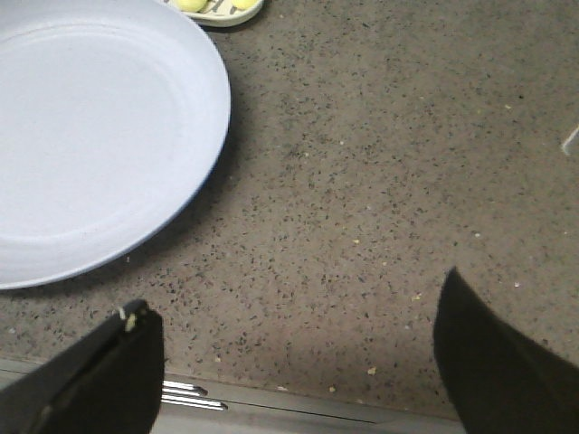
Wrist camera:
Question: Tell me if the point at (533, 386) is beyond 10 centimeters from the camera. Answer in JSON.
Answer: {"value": false}

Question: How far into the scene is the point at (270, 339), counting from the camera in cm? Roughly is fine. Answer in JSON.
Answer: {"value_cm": 24}

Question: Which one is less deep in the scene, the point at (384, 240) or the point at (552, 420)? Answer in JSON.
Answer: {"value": "point at (552, 420)"}

